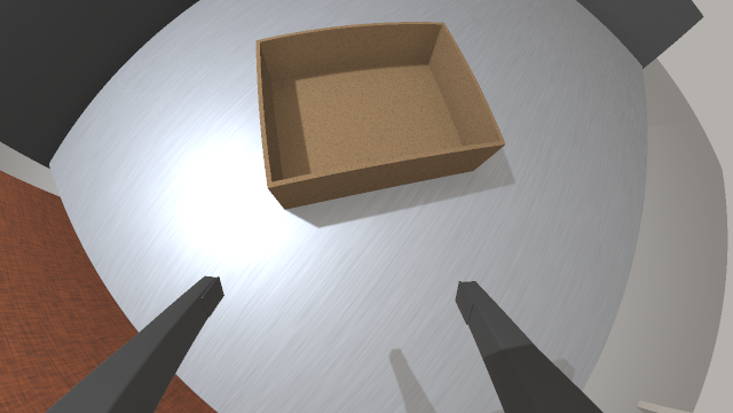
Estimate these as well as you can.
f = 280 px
**Question:** From this vantage point, how far off is point (351, 249) (cm)?
**Answer:** 33

**Question:** From this vantage point, how far off is the bin @ (368, 110) (cm)?
**Answer:** 37

**Question:** From this vantage point, how far off is point (467, 405) (cm)?
**Answer:** 29

**Question:** From this vantage point, how far off is point (655, 296) (cm)?
**Answer:** 109

**Question:** From this vantage point, how far off is point (632, 305) (cm)?
**Answer:** 106

**Question:** From this vantage point, how far off is point (222, 406) (cm)?
**Answer:** 26

